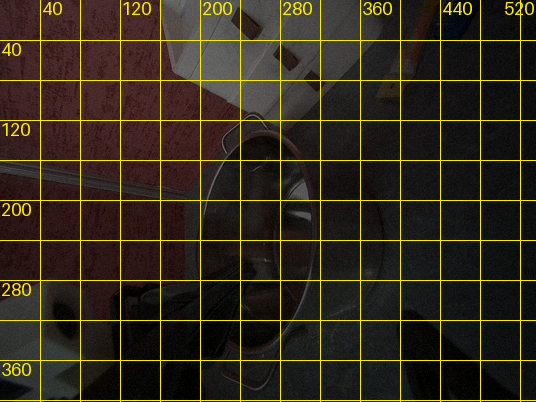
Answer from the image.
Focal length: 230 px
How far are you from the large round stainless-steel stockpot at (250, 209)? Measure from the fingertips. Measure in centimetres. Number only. 35.3
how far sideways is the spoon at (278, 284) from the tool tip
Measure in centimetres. left 2.4
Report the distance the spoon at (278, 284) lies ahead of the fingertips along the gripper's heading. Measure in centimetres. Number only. 25.5
